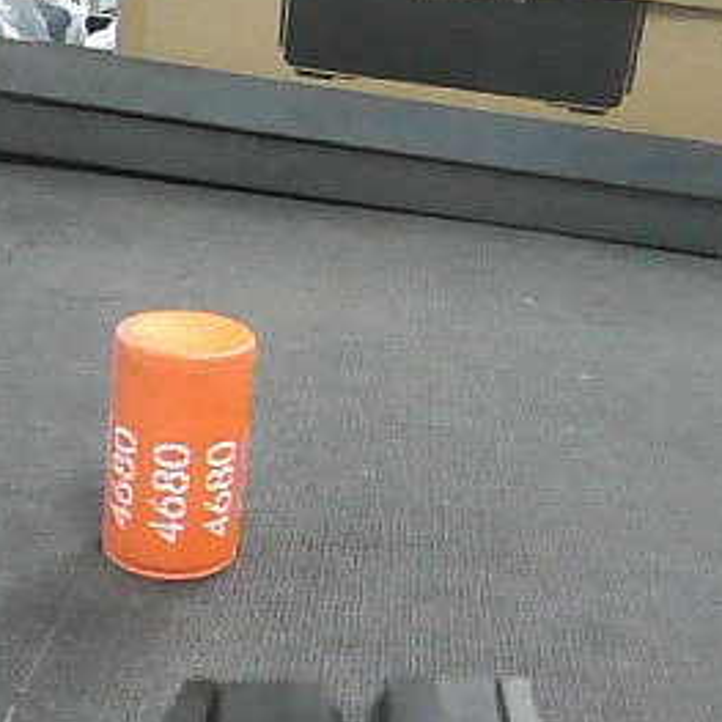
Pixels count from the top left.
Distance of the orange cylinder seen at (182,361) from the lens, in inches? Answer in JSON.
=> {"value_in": 16.3}
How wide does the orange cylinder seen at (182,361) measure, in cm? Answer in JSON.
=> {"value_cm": 4.3}
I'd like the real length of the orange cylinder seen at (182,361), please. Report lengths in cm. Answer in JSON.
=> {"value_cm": 8.7}
